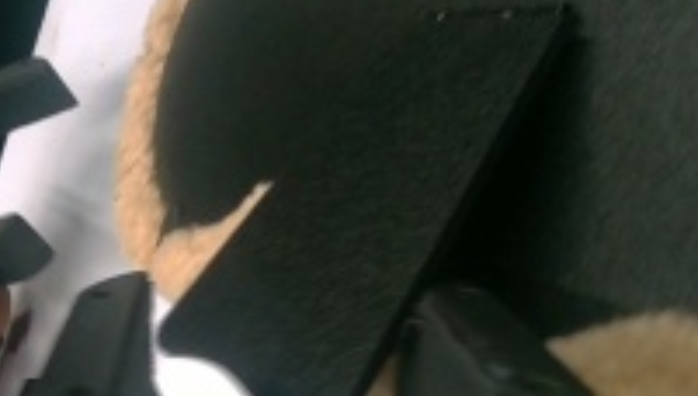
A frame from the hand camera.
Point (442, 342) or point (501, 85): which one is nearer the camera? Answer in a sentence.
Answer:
Point (442, 342) and point (501, 85) differ in depth, and the closer of them is point (442, 342).
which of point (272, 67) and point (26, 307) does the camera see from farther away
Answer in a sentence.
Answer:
When point (272, 67) and point (26, 307) are compared by camera distance, the farther is point (26, 307).
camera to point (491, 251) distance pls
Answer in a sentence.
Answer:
From the viewpoint of this photo, point (491, 251) is 10.9 cm away.
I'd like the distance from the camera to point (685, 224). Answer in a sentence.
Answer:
The distance between the camera and point (685, 224) comes out to 10.2 cm.
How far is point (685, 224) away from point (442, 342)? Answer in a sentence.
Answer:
The direct distance between point (685, 224) and point (442, 342) works out to 3.9 cm.
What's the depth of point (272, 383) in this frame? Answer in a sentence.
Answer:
In this image, the depth of point (272, 383) is roughly 9.3 cm.
